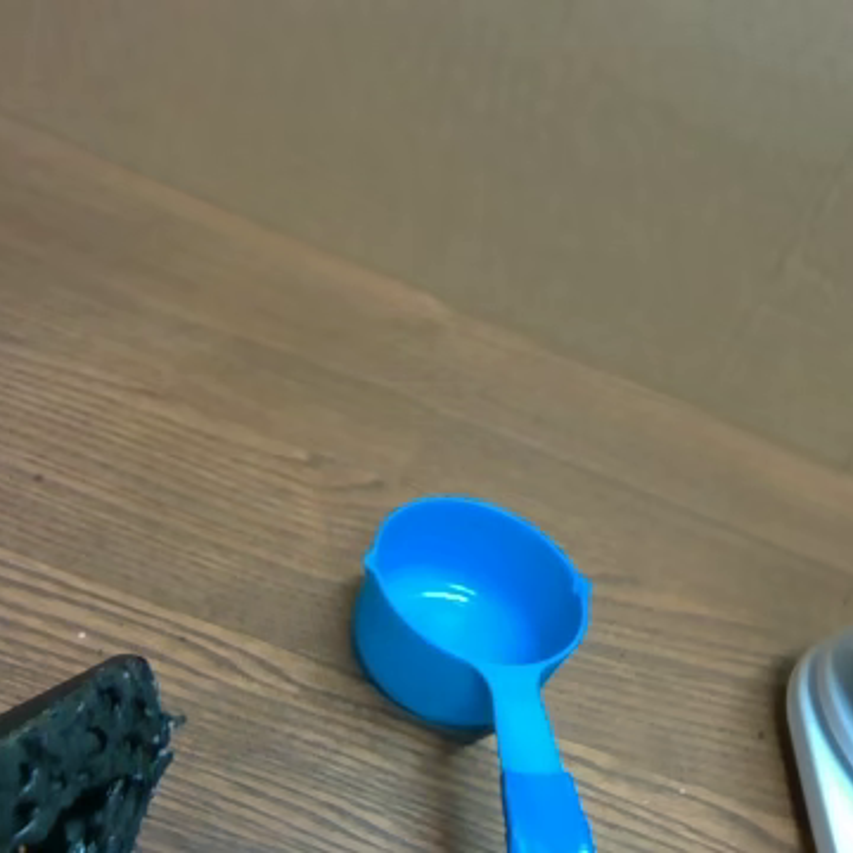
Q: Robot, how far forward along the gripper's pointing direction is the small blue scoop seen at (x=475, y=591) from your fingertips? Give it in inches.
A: 7.8 inches
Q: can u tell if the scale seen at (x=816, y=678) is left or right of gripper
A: right
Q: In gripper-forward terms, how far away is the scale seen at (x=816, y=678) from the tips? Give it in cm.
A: 20.0 centimeters
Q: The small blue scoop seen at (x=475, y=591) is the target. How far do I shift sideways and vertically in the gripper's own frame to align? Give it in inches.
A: 1.2 inches left and 5.4 inches down
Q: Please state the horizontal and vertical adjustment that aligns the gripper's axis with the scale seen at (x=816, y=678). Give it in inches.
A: 5.0 inches right and 7.5 inches down
